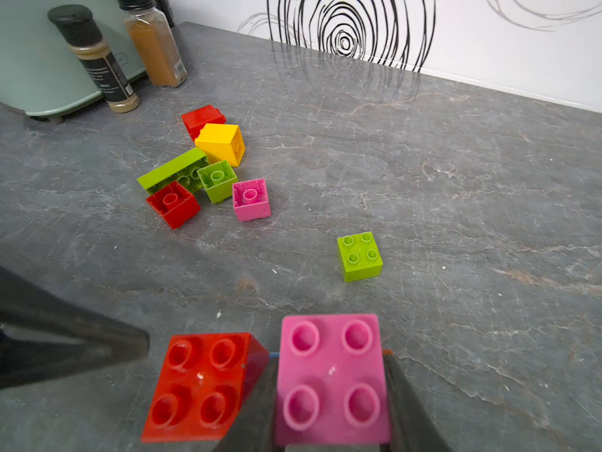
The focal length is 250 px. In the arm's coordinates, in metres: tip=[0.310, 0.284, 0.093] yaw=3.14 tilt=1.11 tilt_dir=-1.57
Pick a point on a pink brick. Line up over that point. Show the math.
Pink brick: pixel (330, 371)
Going straight down, the gripper lands at: (331, 369)
Gap right in the picture ≈ 0.000 m
Gap up in the picture ≈ -0.005 m
Picture right, in the arm's axes = (cos(yaw), sin(yaw)) = (cos(3.14), sin(3.14)) = (-1.000, 0.002)
Picture up, in the arm's axes = (-sin(yaw), cos(yaw)) = (-0.002, -1.000)
Move = gap right * picture right + gap up * picture up = 0.000 * (-1.000, 0.002) + (-0.005) * (-0.002, -1.000) = (0.000, 0.005) m
Goal = tip + move = (0.310, 0.284) + (0.000, 0.005) = (0.310, 0.289) m
Distance to move = sqrt(0.000^2 + 0.005^2) = 0.005 m
Already lined up (within 0.02 m)? 0.005 < 0.02, so yes
